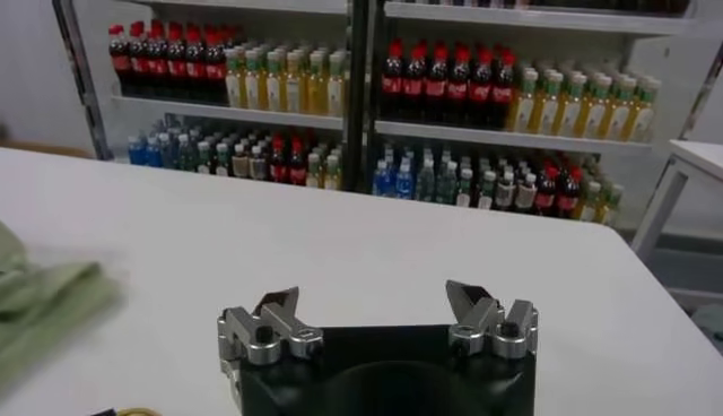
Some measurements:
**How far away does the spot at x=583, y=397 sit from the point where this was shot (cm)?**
around 30.8 cm

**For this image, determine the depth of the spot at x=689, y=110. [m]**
around 1.034 m

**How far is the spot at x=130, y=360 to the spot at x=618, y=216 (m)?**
around 1.429 m

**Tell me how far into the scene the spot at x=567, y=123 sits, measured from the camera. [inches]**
around 46.7 in

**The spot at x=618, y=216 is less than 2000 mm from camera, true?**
yes

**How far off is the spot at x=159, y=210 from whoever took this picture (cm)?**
around 52.6 cm

